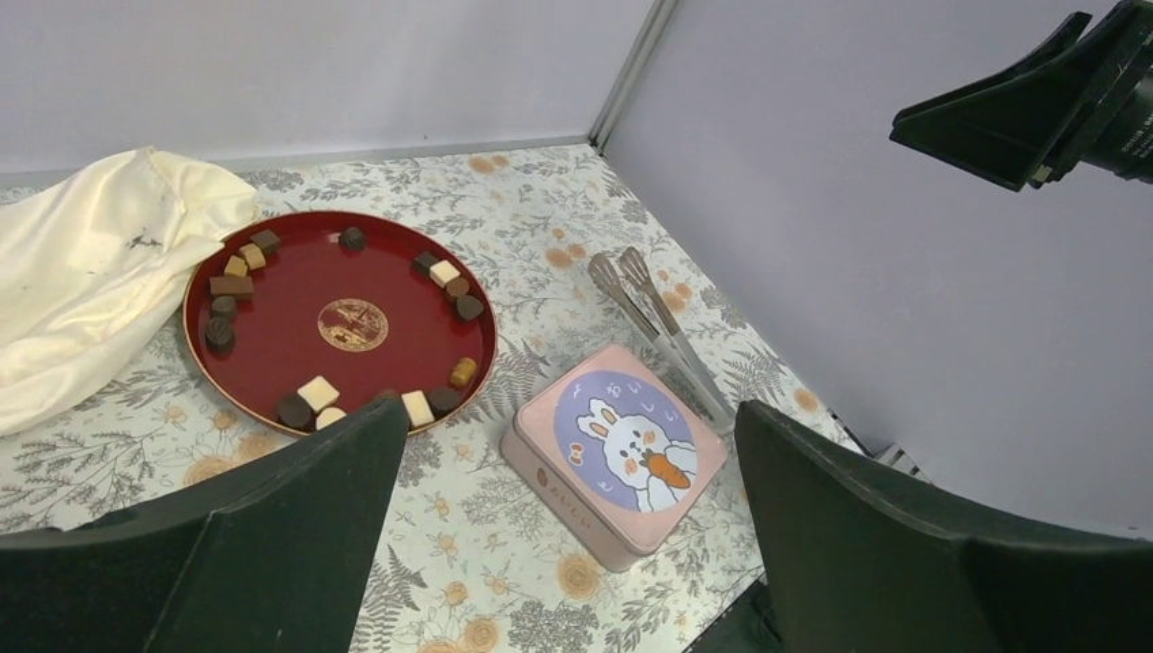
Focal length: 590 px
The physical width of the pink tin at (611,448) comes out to 182 mm.
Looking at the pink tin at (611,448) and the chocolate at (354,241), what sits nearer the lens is the pink tin.
